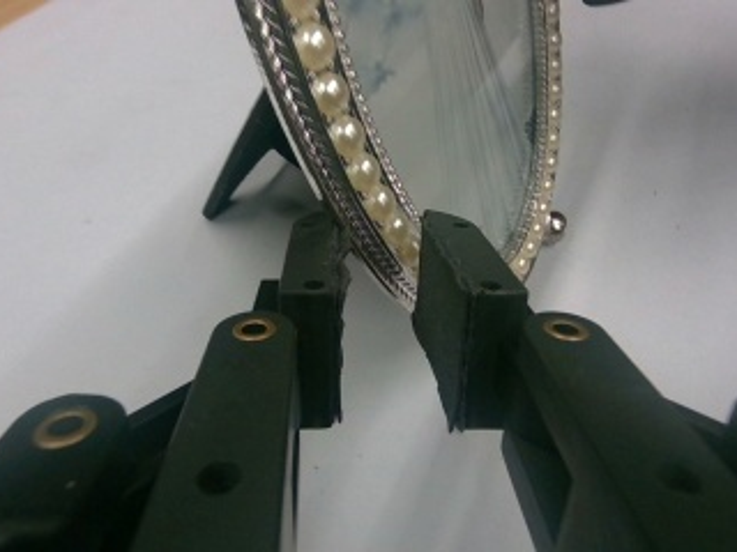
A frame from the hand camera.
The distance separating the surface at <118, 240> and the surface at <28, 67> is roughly 156 millimetres.
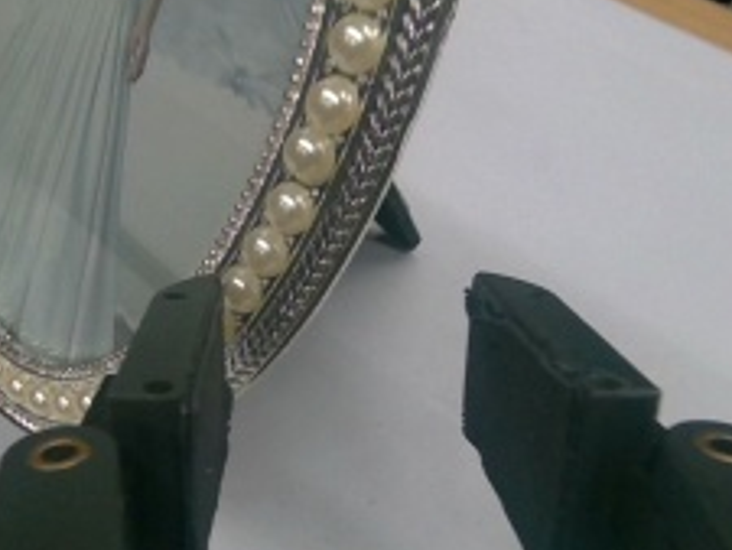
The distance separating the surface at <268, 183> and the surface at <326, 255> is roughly 12 millimetres.
